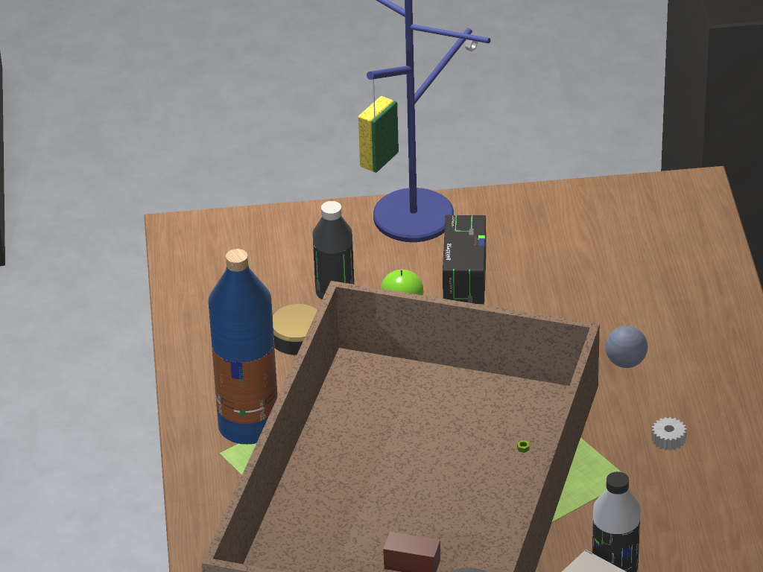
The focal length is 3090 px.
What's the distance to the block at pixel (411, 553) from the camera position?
Measured from the camera, the block at pixel (411, 553) is 417 cm away.
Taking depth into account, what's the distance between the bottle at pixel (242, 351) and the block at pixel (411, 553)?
Taking depth into account, the bottle at pixel (242, 351) and the block at pixel (411, 553) are 38 cm apart.
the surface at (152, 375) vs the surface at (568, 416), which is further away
Depth comparison of the surface at (152, 375) and the surface at (568, 416): the farther is the surface at (152, 375).
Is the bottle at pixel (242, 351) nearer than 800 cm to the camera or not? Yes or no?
yes
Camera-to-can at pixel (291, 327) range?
The range from the camera to the can at pixel (291, 327) is 455 cm.
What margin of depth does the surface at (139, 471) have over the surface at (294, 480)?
Relative to the camera, the surface at (139, 471) is deeper than the surface at (294, 480) by 129 cm.
